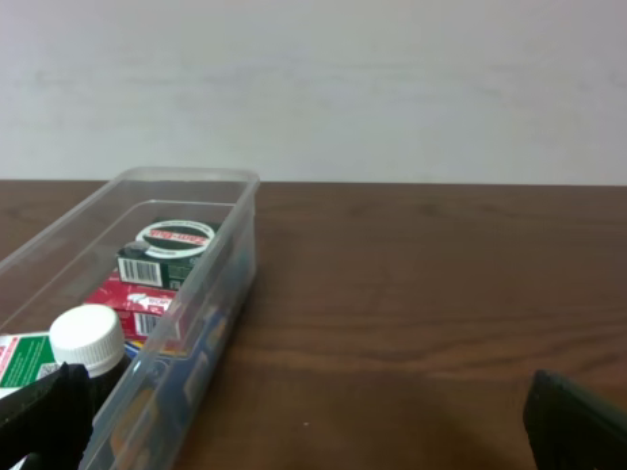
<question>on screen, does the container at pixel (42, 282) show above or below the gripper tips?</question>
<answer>above</answer>
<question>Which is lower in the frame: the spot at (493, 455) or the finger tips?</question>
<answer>the spot at (493, 455)</answer>
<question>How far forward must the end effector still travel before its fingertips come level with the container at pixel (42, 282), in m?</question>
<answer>0.182</answer>
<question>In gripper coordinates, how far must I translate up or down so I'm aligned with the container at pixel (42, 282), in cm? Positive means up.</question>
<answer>-7.5</answer>
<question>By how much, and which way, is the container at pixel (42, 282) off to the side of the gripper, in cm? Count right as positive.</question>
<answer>-17.9</answer>
